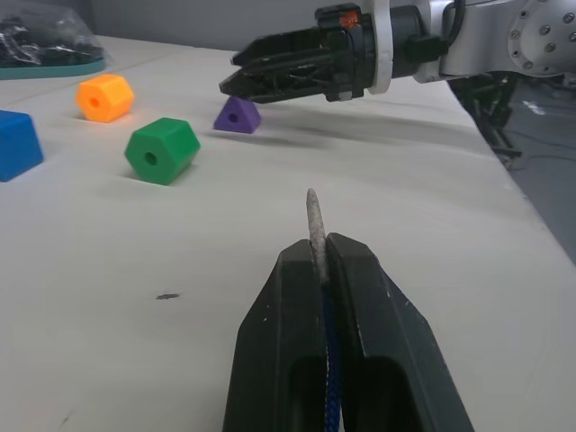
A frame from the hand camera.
Please state how far the purple block at (238, 116) has to travel left/right, up/down and forward/back, in directions relative to the camera, to get to the green block at (160, 150). Roughly is fine.
Left by 3 centimetres, down by 4 centimetres, back by 8 centimetres
Looking at the gripper camera image, is the green block at (160, 150) wider than 2 centimetres?
Yes
